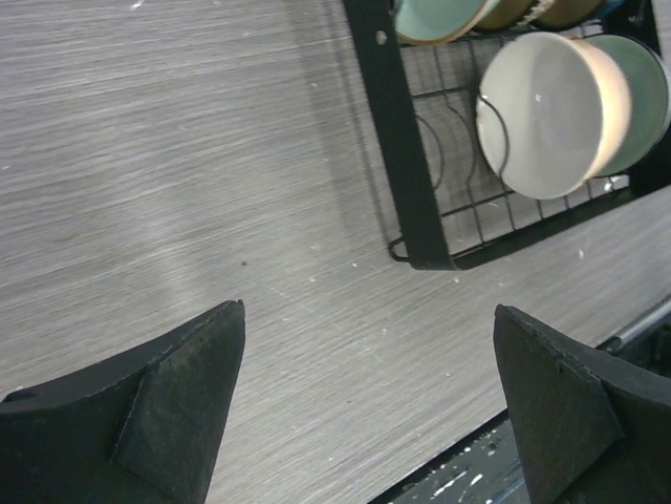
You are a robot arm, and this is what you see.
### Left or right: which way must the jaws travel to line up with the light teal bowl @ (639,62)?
right

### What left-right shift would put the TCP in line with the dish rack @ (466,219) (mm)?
79mm right

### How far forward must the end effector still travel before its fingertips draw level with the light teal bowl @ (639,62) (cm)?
23.8cm

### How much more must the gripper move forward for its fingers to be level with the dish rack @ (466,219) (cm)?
18.6cm

